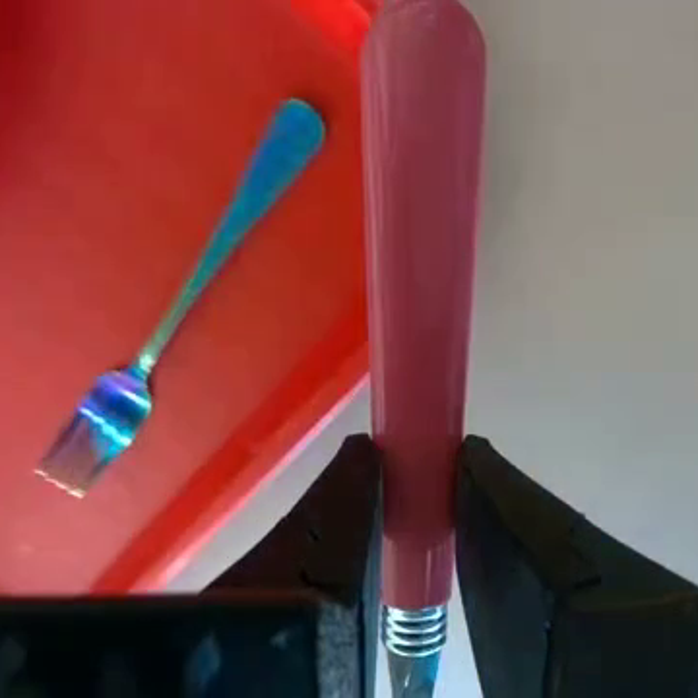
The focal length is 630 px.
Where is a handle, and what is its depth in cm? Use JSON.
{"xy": [423, 55], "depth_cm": 7.7}
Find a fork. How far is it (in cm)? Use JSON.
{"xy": [95, 437], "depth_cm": 26.4}
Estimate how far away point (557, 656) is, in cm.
6.0
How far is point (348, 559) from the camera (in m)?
0.07
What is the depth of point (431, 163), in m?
0.08
